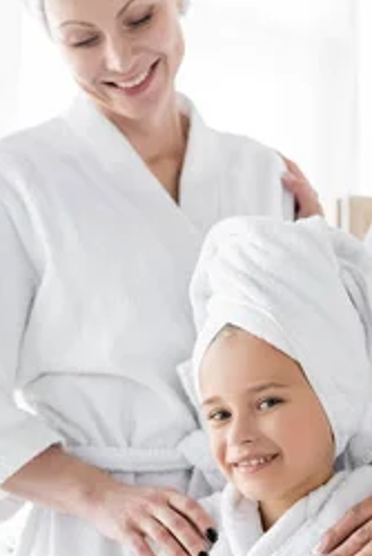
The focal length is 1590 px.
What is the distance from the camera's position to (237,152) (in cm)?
195

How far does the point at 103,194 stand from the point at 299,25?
7.79ft

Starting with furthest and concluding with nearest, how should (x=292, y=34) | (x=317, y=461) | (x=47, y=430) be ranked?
1. (x=292, y=34)
2. (x=47, y=430)
3. (x=317, y=461)

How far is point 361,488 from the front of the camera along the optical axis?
1.45 meters

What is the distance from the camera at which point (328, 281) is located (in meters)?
1.43

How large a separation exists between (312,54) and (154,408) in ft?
8.33

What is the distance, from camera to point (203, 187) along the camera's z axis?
6.15ft

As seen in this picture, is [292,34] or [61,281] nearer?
[61,281]

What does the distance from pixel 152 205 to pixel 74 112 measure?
0.16 metres

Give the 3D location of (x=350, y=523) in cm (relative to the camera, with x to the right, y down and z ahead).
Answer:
(14, 21, 138)

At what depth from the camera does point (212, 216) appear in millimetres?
1855

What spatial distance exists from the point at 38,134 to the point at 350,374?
606 mm

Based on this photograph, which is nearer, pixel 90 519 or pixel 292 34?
pixel 90 519

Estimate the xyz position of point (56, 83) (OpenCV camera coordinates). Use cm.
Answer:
(-26, -40, 334)

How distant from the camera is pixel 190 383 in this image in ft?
5.30

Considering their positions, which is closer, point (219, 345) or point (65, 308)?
point (219, 345)

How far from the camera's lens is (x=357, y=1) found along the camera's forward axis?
14.0ft

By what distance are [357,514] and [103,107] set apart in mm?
694

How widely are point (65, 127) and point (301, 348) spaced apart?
594 mm

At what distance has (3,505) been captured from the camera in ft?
5.69

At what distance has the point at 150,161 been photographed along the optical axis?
1895 millimetres

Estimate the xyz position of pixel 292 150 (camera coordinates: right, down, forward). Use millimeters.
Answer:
(268, -320, 4009)

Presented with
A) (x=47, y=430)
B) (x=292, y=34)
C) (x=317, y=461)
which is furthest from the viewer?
(x=292, y=34)
